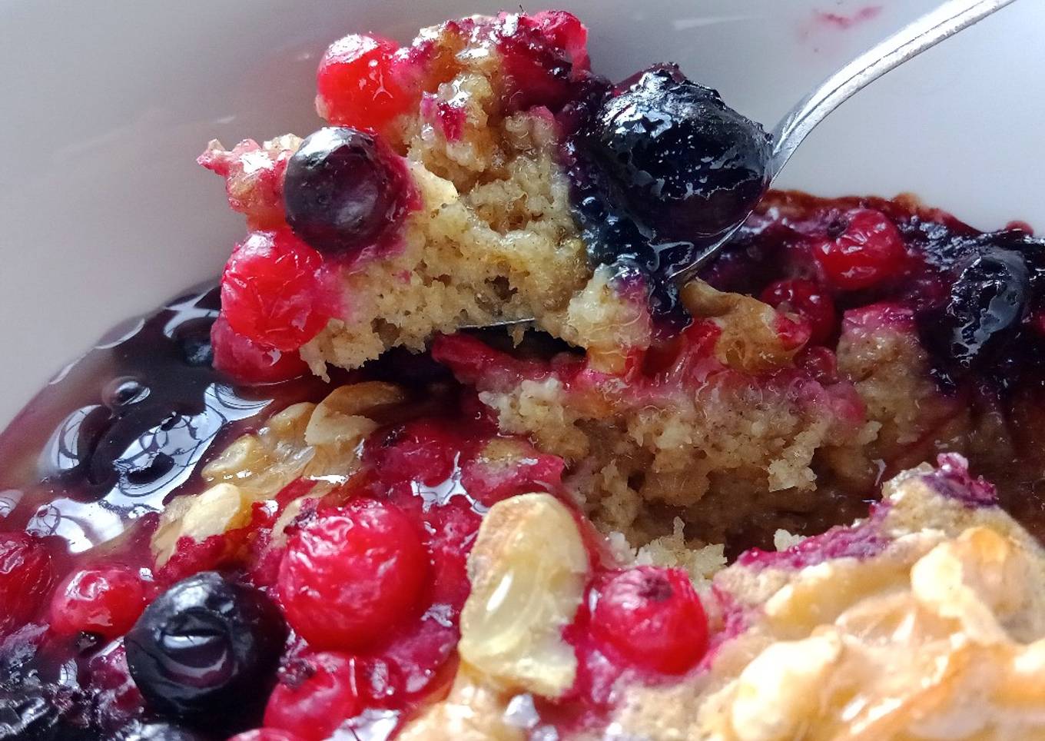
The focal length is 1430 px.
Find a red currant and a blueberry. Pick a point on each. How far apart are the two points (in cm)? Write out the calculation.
Red currant: pixel (353, 575), depth ~ 9.1 cm
Blueberry: pixel (681, 154), depth ~ 10.0 cm
Gap in the image plane ~ 3.6 cm
Depth gap = 10.0 - 9.1 = 0.9 cm
Total distance = sqrt(gap in the image plane**2 + depth gap**2) = sqrt(3.6**2 + 0.9**2) = 3.7 cm
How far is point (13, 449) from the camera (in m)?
0.112
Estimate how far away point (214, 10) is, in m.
0.112
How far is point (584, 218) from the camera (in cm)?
10.5
